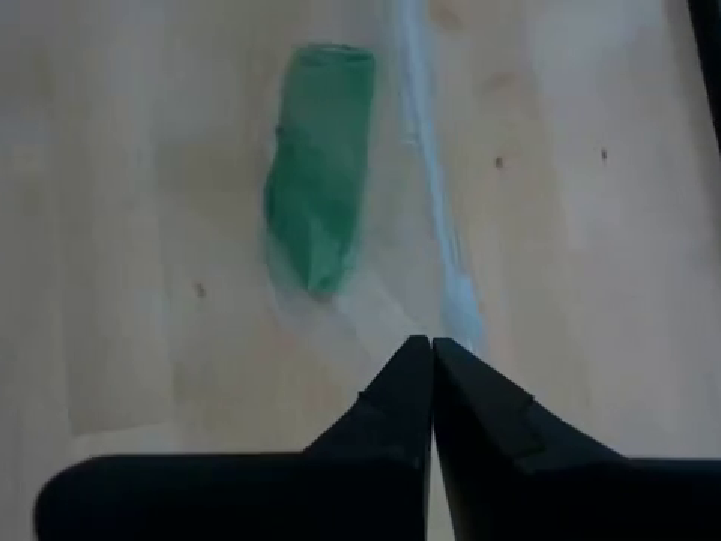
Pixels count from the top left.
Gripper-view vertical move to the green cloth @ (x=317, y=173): Up.
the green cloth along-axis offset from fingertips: 16 centimeters.
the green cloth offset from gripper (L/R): Left: 5 centimeters.
